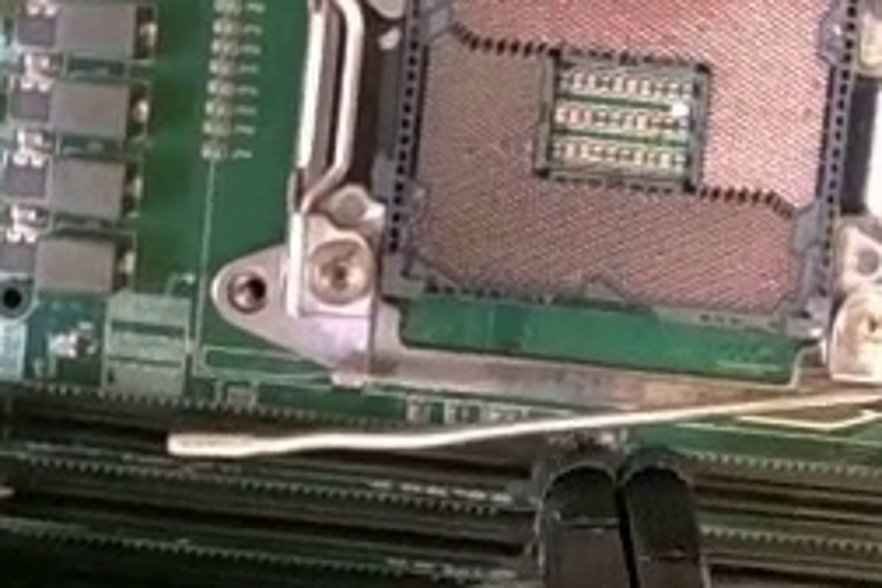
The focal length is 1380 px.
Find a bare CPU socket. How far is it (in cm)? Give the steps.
Position in the image: (589, 127)
Edges: (399, 100), (842, 141)
Size in the image = √((842 − 399)² + (141 − 100)²) = 445 px
Actual size ≈ 5.8 cm
Distance from the camera = focal length × actual size / size in the image = 1380 × 5.8 / 445 = 18.0 cm
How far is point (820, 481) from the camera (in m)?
0.18
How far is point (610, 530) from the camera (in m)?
0.13
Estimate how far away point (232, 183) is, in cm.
18.4
